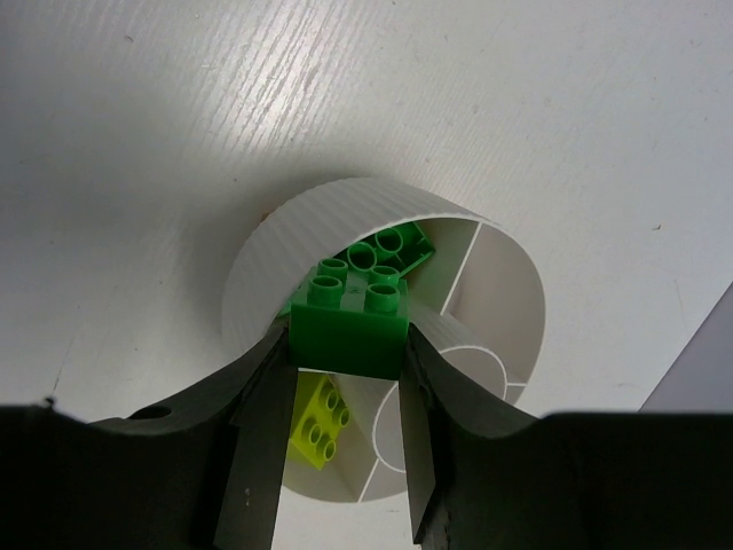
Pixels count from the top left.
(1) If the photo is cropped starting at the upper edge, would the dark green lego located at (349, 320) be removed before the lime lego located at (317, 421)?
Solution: yes
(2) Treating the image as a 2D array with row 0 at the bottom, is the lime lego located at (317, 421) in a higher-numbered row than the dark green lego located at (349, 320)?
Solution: no
